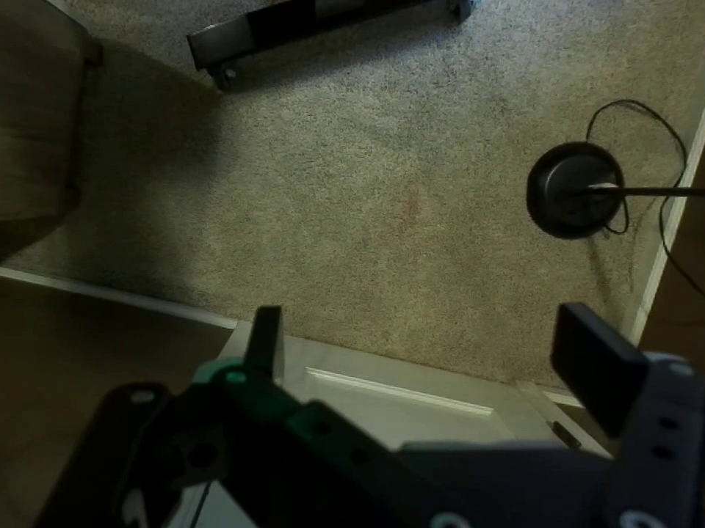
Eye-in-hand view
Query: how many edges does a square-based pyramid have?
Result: eight edges
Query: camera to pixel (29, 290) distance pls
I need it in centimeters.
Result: approximately 109.0 centimetres
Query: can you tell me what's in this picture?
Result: a dim, carpeted room with a white panelled door, a round black base with a pole and a loose cord, and dark gripper fingers in the foreground.
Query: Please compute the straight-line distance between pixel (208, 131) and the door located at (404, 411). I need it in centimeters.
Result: approximately 74.1 centimetres
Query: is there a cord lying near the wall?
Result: yes, a thin black cord loops around near the wall.
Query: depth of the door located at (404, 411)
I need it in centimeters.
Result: approximately 95.8 centimetres
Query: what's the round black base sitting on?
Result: the carpet
